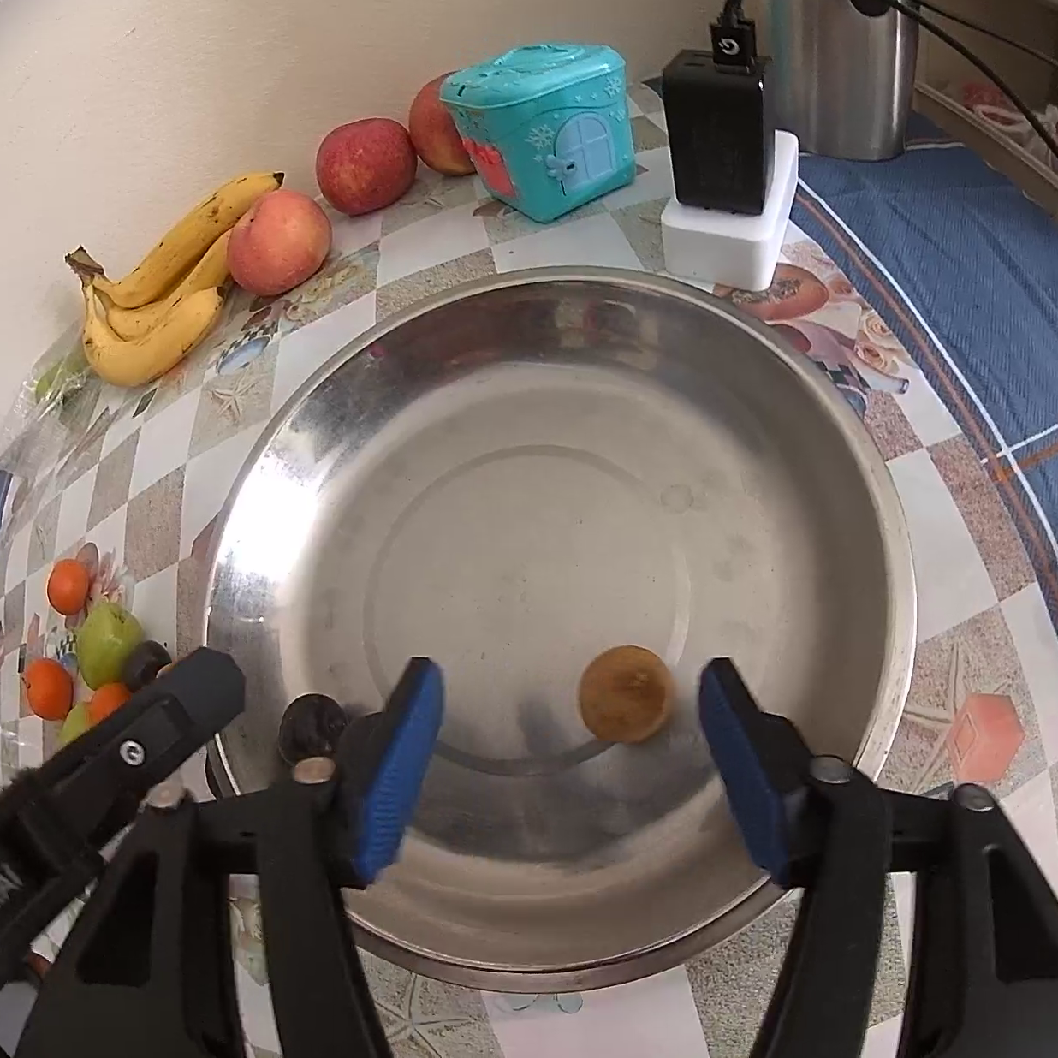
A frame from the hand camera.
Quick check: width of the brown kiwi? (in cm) Close to 2.7 centimetres.
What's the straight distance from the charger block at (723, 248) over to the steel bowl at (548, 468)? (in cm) About 11.9 centimetres apart.
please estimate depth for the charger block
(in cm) 18.8 centimetres, roughly.
